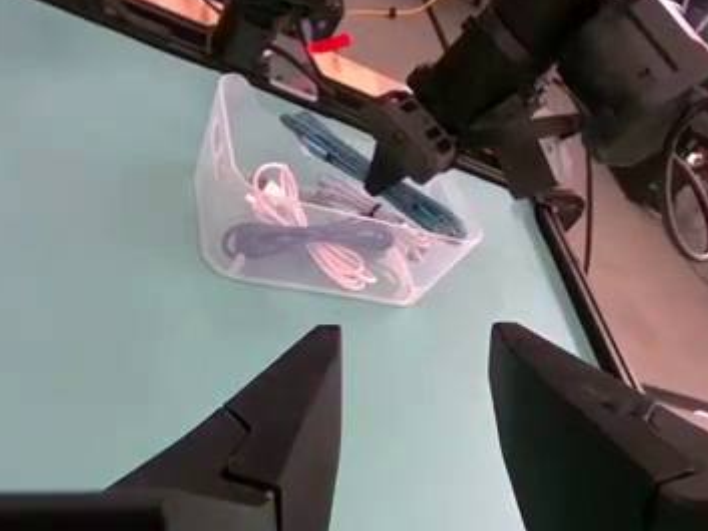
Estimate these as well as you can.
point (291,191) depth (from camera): 19.0 inches
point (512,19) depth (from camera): 14.1 inches
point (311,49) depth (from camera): 25.2 inches
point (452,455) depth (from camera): 16.6 inches
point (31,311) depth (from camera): 13.8 inches
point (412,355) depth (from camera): 18.6 inches
